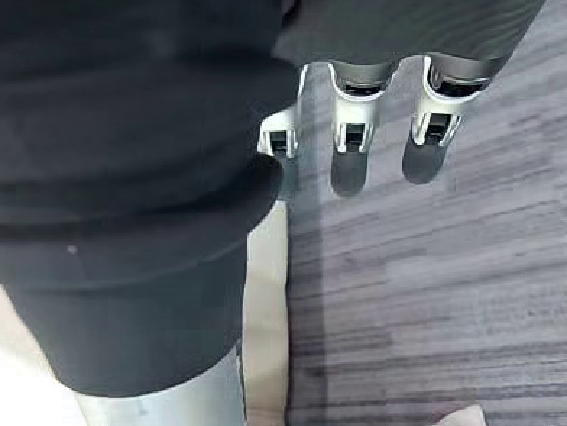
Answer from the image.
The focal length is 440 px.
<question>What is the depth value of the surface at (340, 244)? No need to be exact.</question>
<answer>It's roughly 29 inches from the lens.</answer>
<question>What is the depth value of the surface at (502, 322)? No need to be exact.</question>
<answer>It's roughly 22 inches from the lens.</answer>
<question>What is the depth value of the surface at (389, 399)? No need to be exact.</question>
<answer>It's roughly 23 inches from the lens.</answer>
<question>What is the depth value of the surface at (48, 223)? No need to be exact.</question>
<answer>It's roughly 2 inches from the lens.</answer>
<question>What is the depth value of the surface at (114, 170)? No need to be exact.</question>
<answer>It's roughly 2 inches from the lens.</answer>
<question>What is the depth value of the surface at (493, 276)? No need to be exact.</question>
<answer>It's roughly 23 inches from the lens.</answer>
